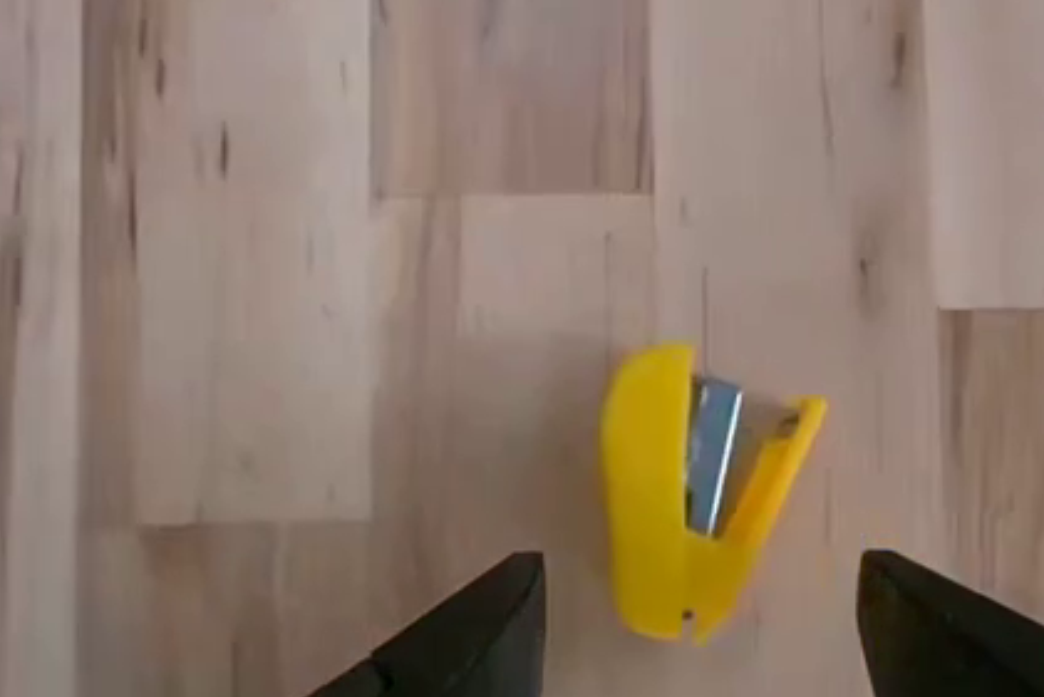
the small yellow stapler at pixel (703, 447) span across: 0.025 meters
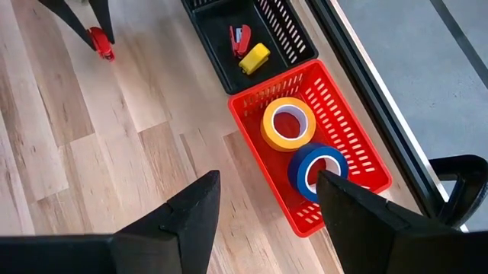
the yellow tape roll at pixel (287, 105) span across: 0.064 meters
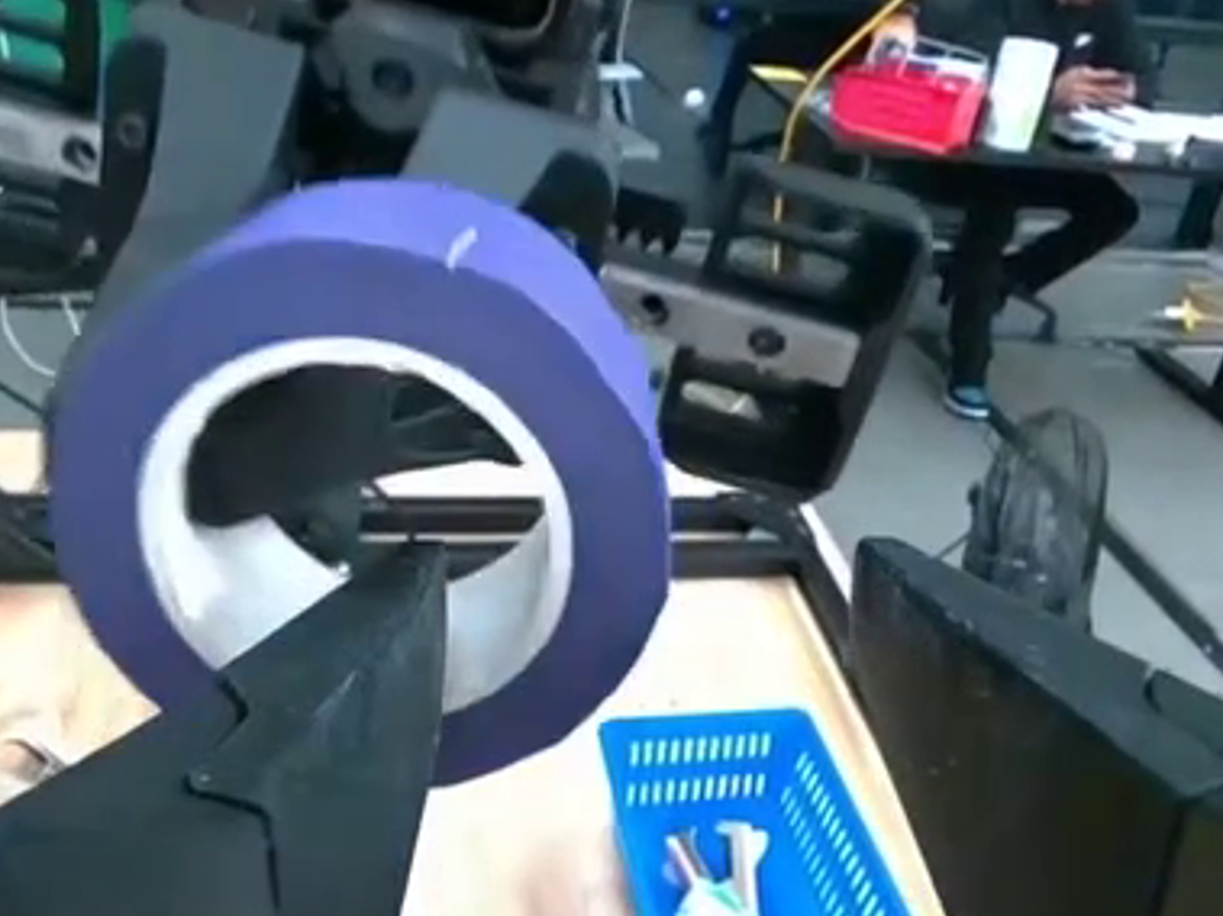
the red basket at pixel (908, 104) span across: 0.190 meters
